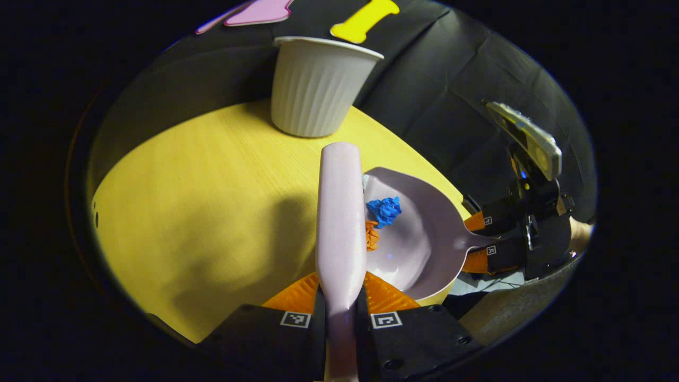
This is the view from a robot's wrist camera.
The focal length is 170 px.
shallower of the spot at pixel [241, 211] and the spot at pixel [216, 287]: the spot at pixel [216, 287]
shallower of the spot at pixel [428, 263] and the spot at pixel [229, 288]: the spot at pixel [229, 288]
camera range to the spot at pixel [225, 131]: 0.261 m
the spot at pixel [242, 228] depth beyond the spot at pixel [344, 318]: 0.107 m
